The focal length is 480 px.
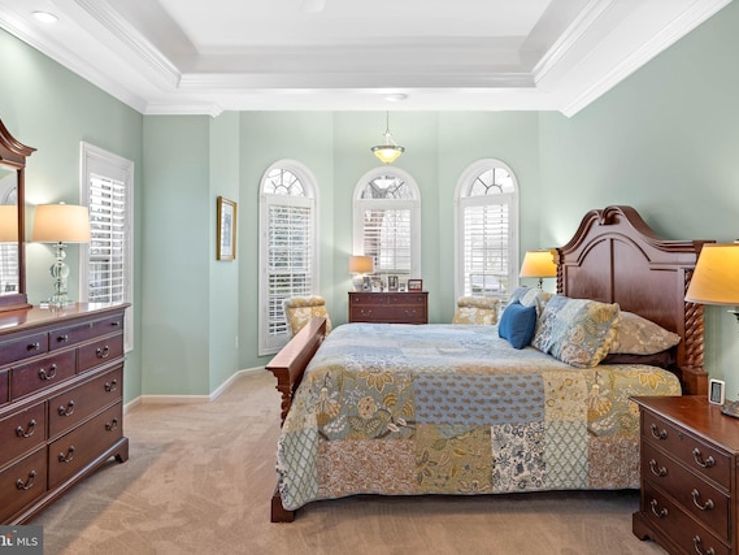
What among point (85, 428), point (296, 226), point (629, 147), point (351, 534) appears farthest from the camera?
point (296, 226)

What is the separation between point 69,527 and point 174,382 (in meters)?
2.24

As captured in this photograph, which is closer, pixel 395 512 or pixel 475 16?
pixel 395 512

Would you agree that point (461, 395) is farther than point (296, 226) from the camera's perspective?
No

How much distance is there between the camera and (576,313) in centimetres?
292

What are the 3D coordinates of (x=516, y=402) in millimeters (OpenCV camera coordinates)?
(808, 687, 2630)

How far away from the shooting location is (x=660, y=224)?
127 inches

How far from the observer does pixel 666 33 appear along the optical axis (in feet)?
10.0

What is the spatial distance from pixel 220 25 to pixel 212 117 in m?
1.14

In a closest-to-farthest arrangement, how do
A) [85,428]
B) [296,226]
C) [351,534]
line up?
[351,534], [85,428], [296,226]

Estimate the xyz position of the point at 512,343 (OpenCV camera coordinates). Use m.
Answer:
(1.00, 0.46, 3.34)

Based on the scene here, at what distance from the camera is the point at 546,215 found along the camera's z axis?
527cm

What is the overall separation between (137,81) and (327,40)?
1.64 meters

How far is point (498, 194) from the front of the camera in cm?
618

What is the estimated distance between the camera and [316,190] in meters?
6.48

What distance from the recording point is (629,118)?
3.57 metres

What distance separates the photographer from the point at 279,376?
250cm

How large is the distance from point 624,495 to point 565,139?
3.32m

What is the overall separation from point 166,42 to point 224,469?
3.32 m

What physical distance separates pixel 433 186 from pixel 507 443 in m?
4.57

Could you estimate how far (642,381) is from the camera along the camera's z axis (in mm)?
2672

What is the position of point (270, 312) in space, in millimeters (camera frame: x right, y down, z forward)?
(-1269, 451, 6127)

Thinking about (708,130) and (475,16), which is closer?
(708,130)
